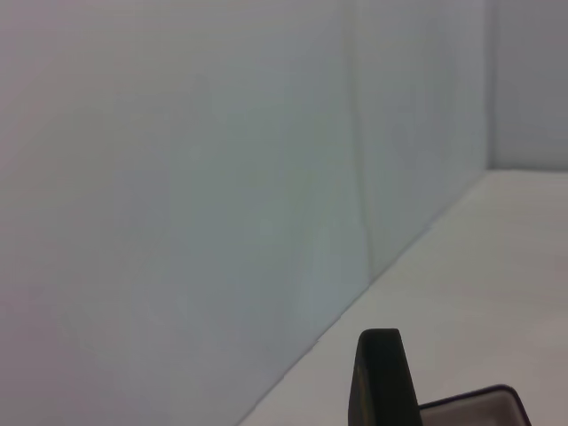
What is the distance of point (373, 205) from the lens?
0.564 metres

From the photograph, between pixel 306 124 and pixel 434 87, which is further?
pixel 434 87

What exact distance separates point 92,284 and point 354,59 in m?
0.319

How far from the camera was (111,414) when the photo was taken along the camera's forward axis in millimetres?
330

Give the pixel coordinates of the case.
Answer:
[381, 381]

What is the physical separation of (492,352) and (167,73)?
34.5cm

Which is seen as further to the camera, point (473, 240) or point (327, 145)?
point (473, 240)

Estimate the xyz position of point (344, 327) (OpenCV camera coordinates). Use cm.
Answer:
(6.5, 10.9, 52.5)

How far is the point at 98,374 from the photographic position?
1.053 ft

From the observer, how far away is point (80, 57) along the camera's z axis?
0.295m

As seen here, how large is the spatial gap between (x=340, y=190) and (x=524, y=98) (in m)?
0.402

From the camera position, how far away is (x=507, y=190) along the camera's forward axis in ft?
2.465

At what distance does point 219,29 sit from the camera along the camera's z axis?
0.370 metres

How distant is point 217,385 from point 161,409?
54 mm

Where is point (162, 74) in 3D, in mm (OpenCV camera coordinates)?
(-71, -88, 337)

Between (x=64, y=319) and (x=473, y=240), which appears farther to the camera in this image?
(x=473, y=240)

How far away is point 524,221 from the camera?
2.162 feet

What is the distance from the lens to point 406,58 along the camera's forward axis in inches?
22.73
